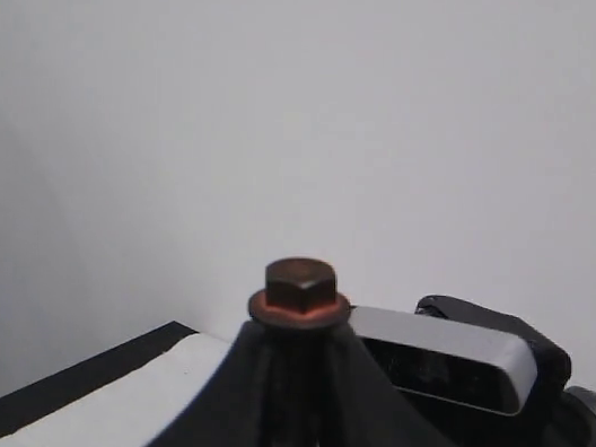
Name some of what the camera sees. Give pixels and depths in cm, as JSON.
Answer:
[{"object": "rusty bolt", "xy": [297, 290], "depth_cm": 10.1}]

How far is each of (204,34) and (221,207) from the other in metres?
0.265

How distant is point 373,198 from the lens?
762 millimetres

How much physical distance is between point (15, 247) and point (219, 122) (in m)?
0.565

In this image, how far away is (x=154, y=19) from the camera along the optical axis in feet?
2.803

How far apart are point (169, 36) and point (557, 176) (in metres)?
0.583

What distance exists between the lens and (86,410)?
69.7 centimetres

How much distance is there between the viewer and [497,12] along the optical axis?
63.6 centimetres

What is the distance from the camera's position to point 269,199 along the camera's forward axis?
84.4 centimetres

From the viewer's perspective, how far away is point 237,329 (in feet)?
3.064

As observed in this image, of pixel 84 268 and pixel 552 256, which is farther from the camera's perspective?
pixel 84 268

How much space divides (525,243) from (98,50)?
2.370 feet

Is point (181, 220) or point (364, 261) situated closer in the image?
point (364, 261)

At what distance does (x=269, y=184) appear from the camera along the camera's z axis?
838 millimetres

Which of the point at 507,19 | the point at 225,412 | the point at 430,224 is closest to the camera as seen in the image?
the point at 225,412

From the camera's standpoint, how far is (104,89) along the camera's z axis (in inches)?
36.92

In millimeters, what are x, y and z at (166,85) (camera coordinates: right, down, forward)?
(-209, -220, 877)

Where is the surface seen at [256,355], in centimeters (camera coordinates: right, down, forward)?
(-0.7, 2.3, 9.9)
